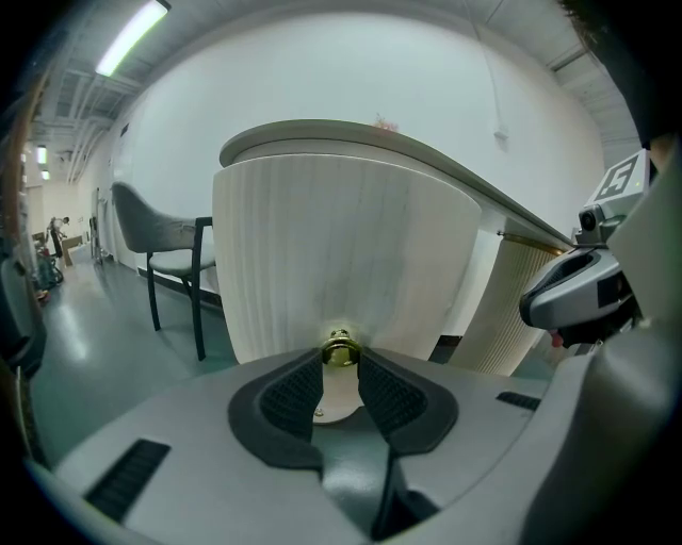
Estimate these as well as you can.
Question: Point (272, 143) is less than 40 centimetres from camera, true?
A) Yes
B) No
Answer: A

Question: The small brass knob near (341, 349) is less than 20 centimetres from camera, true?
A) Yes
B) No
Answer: A

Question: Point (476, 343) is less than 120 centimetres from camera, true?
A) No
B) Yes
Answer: B

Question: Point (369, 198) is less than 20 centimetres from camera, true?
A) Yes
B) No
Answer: A

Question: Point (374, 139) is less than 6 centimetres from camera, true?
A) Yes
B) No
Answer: B

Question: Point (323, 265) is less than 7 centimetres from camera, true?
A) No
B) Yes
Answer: A

